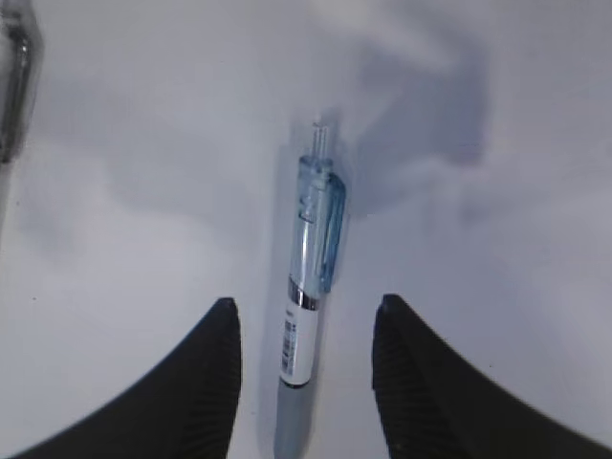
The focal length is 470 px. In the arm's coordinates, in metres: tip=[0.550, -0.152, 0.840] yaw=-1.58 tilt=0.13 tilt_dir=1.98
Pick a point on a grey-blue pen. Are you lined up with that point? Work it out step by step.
Grey-blue pen: pixel (321, 190)
Going straight down, the gripper lands at: (314, 234)
Error right in the image ≈ 0.002 m
Error up in the image ≈ 0.016 m
Image right, in the arm's axes = (cos(yaw), sin(yaw)) = (cos(-1.58), sin(-1.58)) = (-0.009, -1.000)
Image up, in the arm's axes = (-sin(yaw), cos(yaw)) = (1.000, -0.009)
Move = error right * image right + error up * image up = 0.002 * (-0.009, -1.000) + 0.016 * (1.000, -0.009) = (0.016, -0.002) m
Target = tip + move = (0.550, -0.152) + (0.016, -0.002) = (0.566, -0.154) m
Length of the move = sqrt(0.016^2 + (-0.002)^2) = 0.016 m
Lined up (within 0.02 m)? 0.016 < 0.02, so yes
